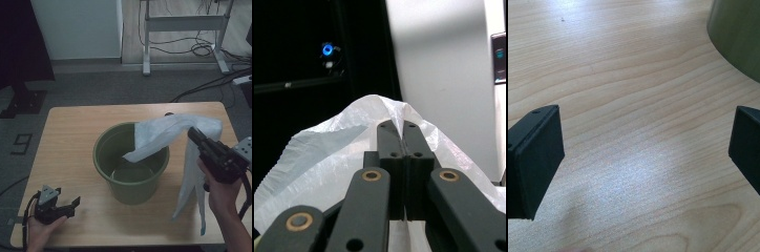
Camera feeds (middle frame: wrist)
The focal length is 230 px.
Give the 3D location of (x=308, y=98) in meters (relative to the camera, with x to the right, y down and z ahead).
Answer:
(-0.441, -0.171, 1.389)

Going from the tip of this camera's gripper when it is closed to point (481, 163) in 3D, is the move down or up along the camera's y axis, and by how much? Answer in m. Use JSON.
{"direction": "down", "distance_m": 0.289}

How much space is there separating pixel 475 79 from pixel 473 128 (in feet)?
1.248

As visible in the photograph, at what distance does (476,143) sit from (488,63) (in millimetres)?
609

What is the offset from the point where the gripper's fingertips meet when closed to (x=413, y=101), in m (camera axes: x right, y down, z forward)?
(0.283, -0.225, 1.898)

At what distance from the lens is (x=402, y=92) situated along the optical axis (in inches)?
80.25

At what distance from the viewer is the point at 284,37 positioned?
1.271 metres

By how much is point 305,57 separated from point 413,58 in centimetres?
90.6

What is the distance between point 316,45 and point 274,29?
0.934ft

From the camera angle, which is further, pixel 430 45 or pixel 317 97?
pixel 430 45

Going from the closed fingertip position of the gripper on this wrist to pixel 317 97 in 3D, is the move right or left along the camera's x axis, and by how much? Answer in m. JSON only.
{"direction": "left", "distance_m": 0.405}

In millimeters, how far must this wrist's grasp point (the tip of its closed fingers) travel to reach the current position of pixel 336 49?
1526

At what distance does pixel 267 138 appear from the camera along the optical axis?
1193 mm

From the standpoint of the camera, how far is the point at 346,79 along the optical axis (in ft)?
5.251

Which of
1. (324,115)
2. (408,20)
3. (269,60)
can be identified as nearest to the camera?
(269,60)

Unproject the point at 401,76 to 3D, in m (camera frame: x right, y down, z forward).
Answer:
(0.188, -0.437, 2.001)

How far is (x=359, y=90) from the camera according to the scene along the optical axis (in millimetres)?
1673

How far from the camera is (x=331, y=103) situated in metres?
1.540

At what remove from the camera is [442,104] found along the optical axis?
1874mm

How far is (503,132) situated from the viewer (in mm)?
1954

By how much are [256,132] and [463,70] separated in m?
1.456

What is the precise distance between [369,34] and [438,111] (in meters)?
0.837

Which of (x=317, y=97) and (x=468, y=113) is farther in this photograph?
(x=468, y=113)

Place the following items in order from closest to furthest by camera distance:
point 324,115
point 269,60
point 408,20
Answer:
point 269,60
point 324,115
point 408,20

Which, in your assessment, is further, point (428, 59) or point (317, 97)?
point (428, 59)

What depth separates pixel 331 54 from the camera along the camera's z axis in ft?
4.910

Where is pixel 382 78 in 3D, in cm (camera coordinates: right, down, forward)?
(1.8, -33.7, 161.1)
